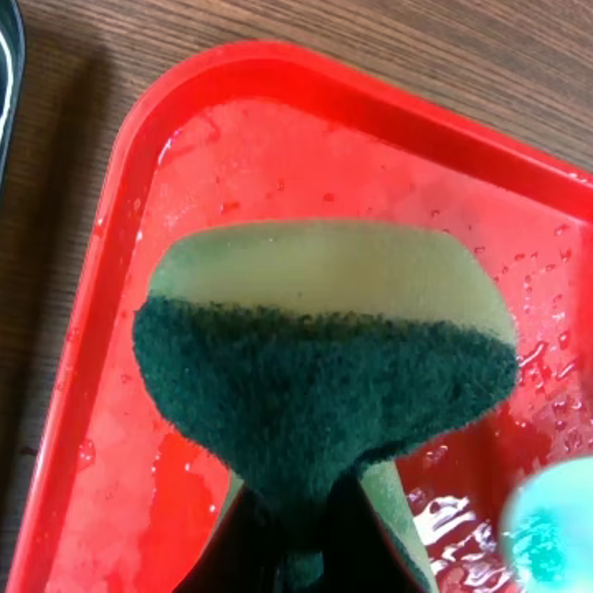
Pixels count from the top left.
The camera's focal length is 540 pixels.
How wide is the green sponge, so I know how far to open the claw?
4.9 cm

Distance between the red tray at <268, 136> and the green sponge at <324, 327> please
12.5 cm

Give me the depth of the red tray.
18.0 cm

